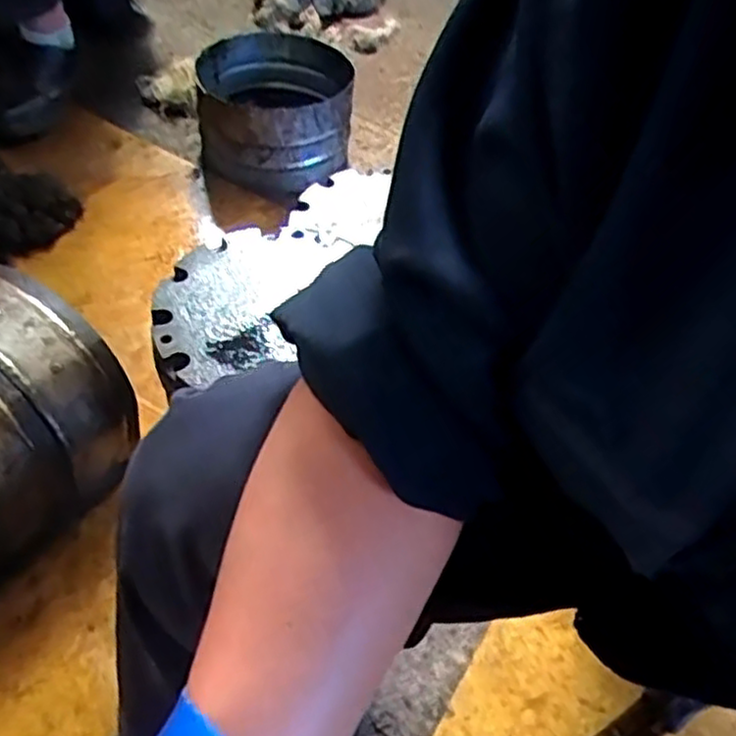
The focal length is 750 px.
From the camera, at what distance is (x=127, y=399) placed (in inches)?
30.27

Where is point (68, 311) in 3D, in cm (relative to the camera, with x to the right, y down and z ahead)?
(-28.4, -5.3, 70.9)

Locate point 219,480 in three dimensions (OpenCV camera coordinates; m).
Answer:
(-0.062, 0.047, 0.312)

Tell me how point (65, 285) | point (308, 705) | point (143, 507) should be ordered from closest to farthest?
point (308, 705) → point (143, 507) → point (65, 285)

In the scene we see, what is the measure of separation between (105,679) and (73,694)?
0.098ft

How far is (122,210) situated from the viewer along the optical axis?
3.288 feet

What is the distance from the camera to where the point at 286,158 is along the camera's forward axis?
3.241ft

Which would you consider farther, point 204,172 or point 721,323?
point 204,172

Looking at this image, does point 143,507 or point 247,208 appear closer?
point 143,507

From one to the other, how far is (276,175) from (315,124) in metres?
0.088

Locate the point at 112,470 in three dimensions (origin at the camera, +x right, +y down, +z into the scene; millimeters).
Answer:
(-264, 106, 773)

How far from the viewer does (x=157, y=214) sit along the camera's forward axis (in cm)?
101.9

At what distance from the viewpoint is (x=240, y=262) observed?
0.659 meters

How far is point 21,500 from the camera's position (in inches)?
26.64

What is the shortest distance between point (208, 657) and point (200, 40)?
96.7 cm

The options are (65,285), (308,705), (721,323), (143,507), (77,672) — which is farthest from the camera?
(65,285)

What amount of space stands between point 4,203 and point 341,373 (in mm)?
834

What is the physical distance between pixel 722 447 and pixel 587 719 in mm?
601

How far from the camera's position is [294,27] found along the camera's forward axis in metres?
1.089

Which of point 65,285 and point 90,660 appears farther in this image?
point 65,285

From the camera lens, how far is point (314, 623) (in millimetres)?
259

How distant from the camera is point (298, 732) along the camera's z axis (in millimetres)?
254

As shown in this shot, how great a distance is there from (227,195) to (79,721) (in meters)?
0.654
